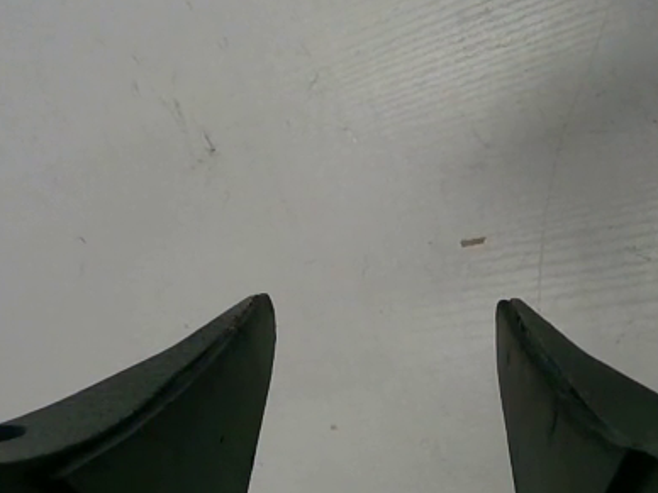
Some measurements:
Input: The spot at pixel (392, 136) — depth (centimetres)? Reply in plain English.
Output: Measured from the camera, the spot at pixel (392, 136) is 27 centimetres away.
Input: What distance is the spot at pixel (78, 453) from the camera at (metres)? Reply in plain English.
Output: The spot at pixel (78, 453) appears at a camera distance of 0.07 metres.
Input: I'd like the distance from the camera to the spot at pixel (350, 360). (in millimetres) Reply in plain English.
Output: From where the picture was taken, the spot at pixel (350, 360) is about 314 millimetres away.
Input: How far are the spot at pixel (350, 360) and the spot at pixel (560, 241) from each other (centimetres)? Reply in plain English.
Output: The 3D distance between the spot at pixel (350, 360) and the spot at pixel (560, 241) comes to 11 centimetres.
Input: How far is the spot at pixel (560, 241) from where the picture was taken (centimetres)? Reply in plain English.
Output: The spot at pixel (560, 241) has a depth from the camera of 25 centimetres.
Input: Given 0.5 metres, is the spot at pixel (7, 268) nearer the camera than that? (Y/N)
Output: Y
